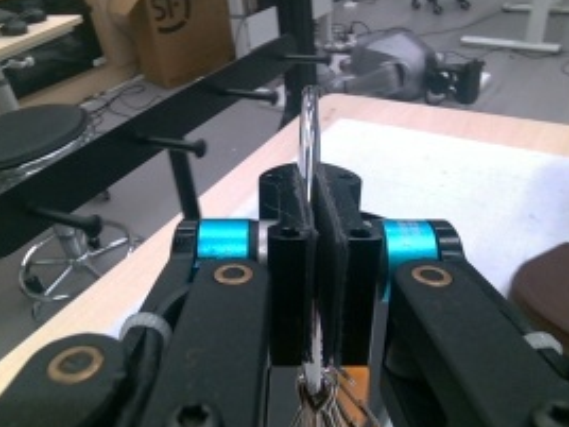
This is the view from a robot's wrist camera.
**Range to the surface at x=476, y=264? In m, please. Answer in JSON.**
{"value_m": 0.390}

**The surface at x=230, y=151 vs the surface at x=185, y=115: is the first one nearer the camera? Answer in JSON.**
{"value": false}

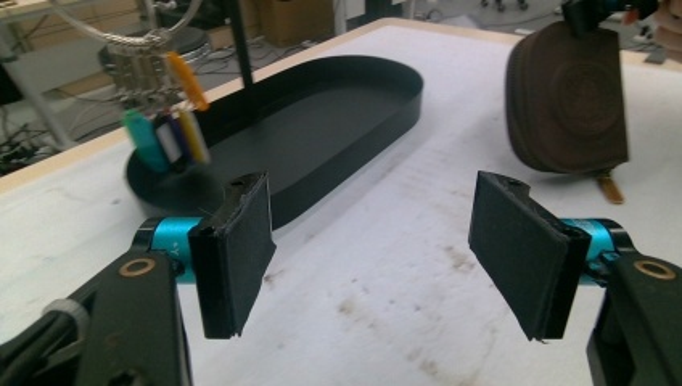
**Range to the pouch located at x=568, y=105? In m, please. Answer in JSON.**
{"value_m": 0.245}

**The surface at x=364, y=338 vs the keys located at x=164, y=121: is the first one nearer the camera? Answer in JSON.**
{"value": true}

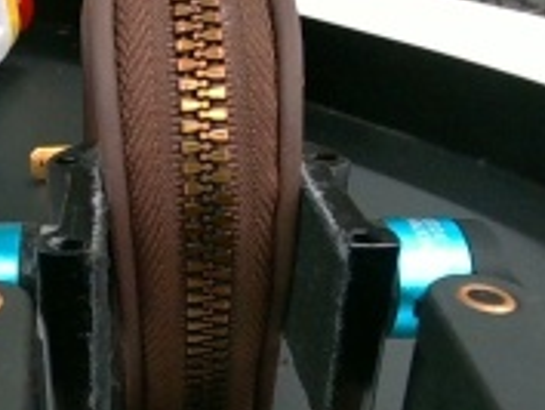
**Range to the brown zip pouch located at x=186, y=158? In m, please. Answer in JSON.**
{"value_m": 0.090}

